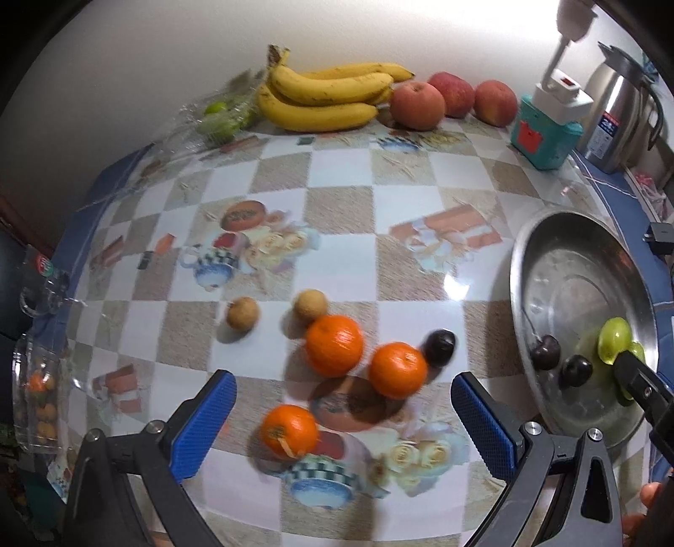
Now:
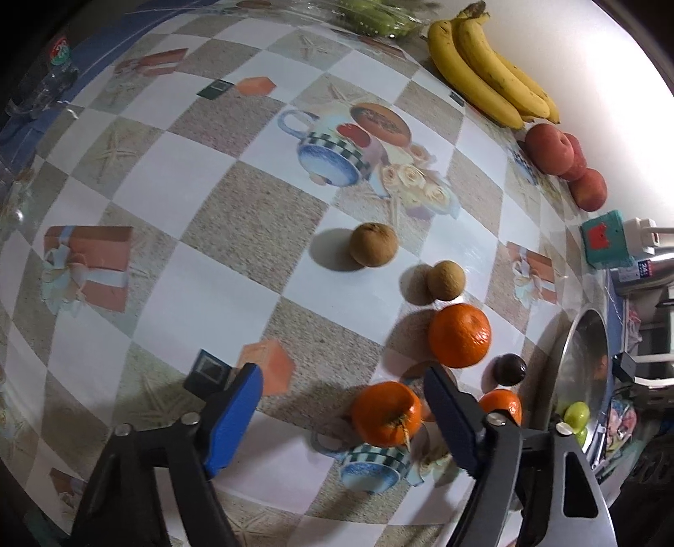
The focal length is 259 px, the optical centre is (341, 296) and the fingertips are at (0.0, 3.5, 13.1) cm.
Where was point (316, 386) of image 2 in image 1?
[245, 424]
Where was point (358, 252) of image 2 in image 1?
[232, 325]
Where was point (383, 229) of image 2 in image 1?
[237, 302]
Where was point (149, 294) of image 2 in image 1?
[150, 397]
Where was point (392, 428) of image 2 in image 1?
[275, 439]
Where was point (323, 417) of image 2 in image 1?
[259, 445]
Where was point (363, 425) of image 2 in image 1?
[267, 444]
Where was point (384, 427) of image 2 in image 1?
[271, 440]
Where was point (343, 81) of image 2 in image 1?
[211, 203]
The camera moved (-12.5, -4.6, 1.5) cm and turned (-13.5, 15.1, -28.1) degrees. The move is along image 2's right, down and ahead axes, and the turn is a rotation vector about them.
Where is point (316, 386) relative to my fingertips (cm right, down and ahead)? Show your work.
In image 1: (245, 424)
Lens distortion: too large to triangulate
Estimated depth ≈ 13.4 cm
Right of the camera ≈ -1.4 cm
Down from the camera ≈ 4.9 cm
Offset = (right, down, depth) − fingertips = (-1.4, 4.9, 13.4) − (0.0, 3.5, 13.1) = (-1.4, 1.4, 0.3) cm
Between the fingers? maybe
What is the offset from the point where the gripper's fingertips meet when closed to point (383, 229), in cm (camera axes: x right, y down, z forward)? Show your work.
In image 1: (237, 302)
Lens distortion: small
Corrected for the turn = (237, 302) rotated by (13.5, -15.1, 28.1) degrees = (169, 158)
Disparity in x = 169 − 383 = -214 px
Pixels from centre = 169 − 341 = -172 px
Depth = (focal length × move right − pixels from centre × move ahead) / disparity = (259 × (-12.5) − (-172) × 1.5) / (-214) = (-3237.5 − (-258)) / (-214) = -2979.5 / (-214) = 13.9 cm
Right of the camera = (x − centre x) × depth / focal length = (383 − 341) × 13.9 / 259 = 2.3 cm
Down from the camera = (y − centre y) × depth / focal length = (229 − 296) × 13.9 / 259 = -3.6 cm
Offset = (right, down, depth) − fingertips = (2.3, -3.6, 13.9) − (0.0, 3.5, 13.1) = (2.3, -7.1, 0.8) cm
Between the fingers? no
